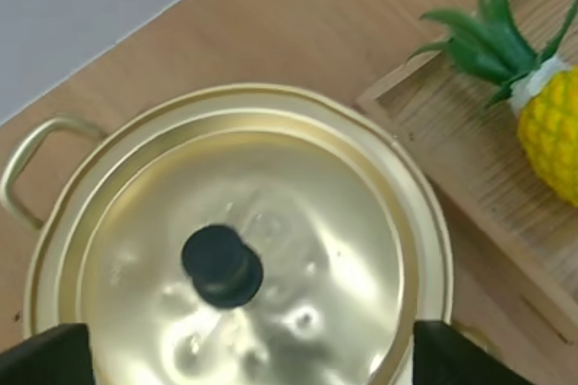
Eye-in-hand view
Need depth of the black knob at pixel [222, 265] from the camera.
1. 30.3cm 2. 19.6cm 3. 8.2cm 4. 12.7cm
2.
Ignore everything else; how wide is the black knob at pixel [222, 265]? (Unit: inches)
0.9in
